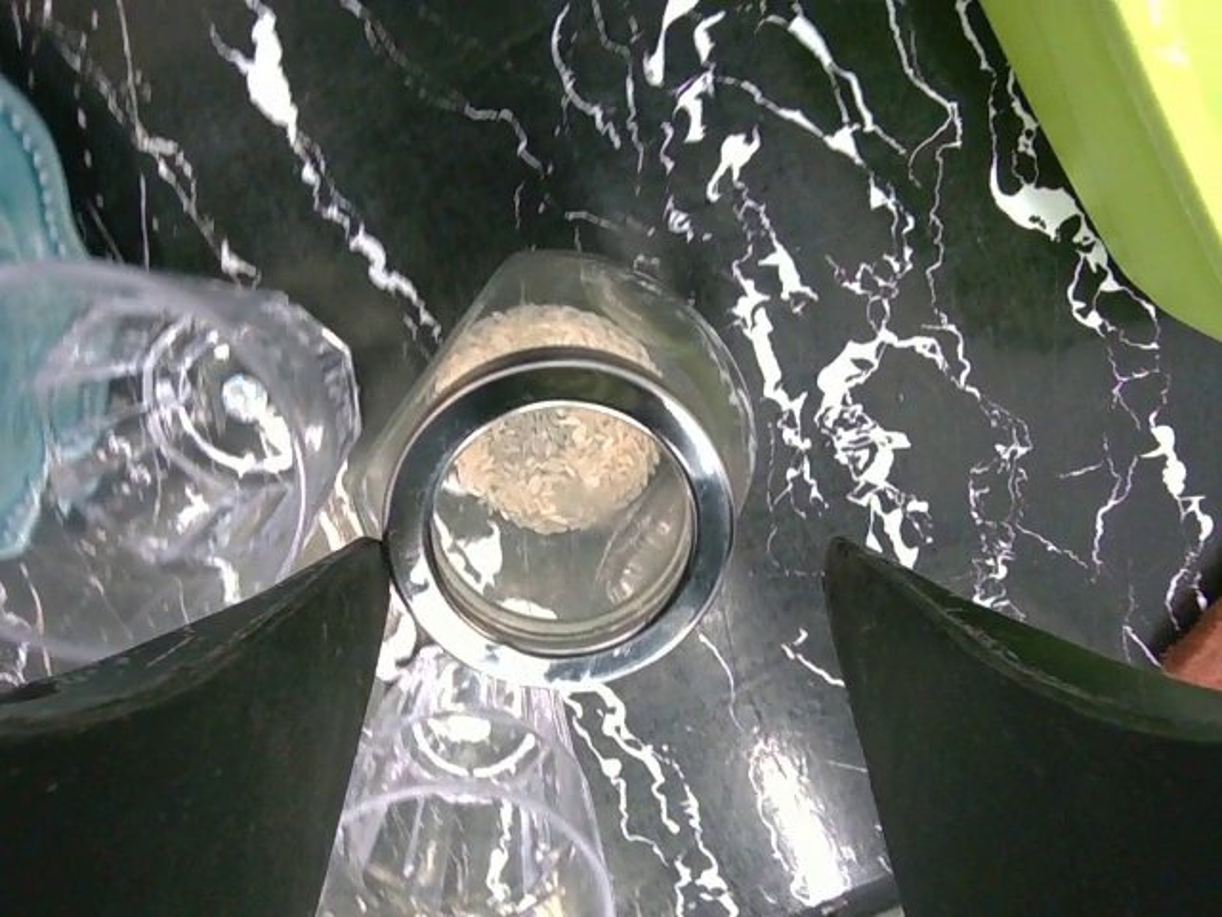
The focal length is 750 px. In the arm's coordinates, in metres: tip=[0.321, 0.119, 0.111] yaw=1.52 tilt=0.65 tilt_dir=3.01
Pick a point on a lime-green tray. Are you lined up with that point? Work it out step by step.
Lime-green tray: at (1117, 75)
Spot straight below the gripper: (595, 456)
Offset right in the picture ≈ 0.120 m
Offset up in the picture ≈ 0.101 m
Picture right, in the arm's axes = (cos(yaw), sin(yaw)) = (cos(1.52), sin(1.52)) = (0.051, 0.999)
Picture up, in the arm's axes = (-sin(yaw), cos(yaw)) = (-0.999, 0.051)
Move = offset right · picture right + offset up · picture up = 0.120 · (0.051, 0.999) + 0.101 · (-0.999, 0.051) = (-0.095, 0.125) m
Target = tip + move = (0.321, 0.119) + (-0.095, 0.125) = (0.226, 0.244) m
Length of the move = √((-0.095)² + 0.125²) = 0.157 m
Lined up (within 0.02 m)? 0.157 ≥ 0.02, so no
